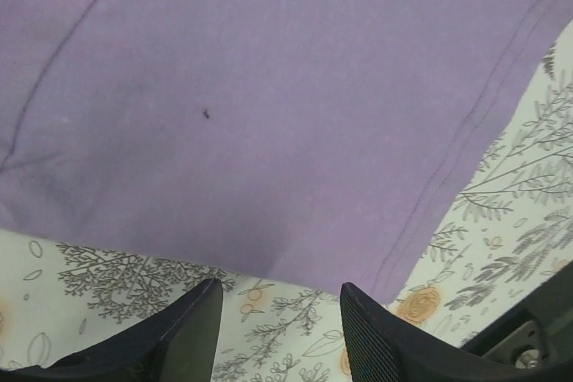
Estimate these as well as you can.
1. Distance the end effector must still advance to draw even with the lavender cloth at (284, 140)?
approx. 4.9 centimetres
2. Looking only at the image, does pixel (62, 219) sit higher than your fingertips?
yes
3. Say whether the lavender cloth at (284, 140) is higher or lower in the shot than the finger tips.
higher
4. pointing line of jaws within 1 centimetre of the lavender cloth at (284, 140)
no
